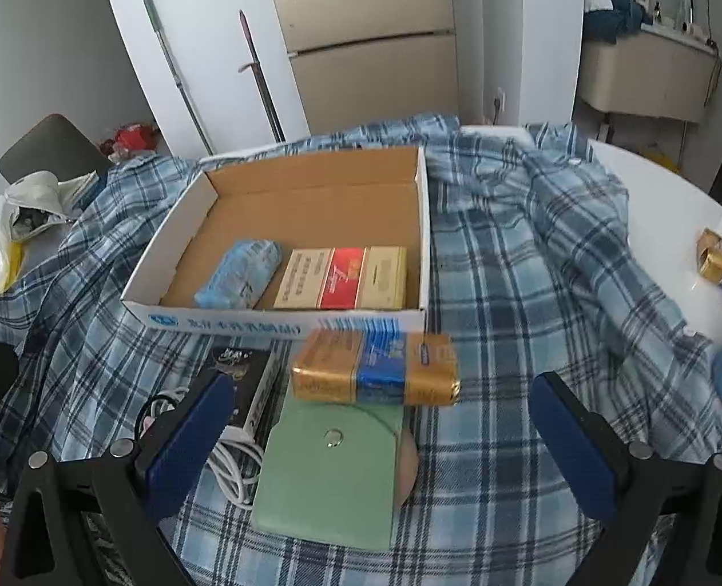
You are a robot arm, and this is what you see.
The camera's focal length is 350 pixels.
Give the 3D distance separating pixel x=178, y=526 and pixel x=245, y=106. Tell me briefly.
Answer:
Estimated: 174.8 centimetres.
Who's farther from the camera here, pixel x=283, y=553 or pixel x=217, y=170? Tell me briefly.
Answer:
Pixel x=217, y=170.
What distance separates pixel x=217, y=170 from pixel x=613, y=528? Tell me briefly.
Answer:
40.9 centimetres or so.
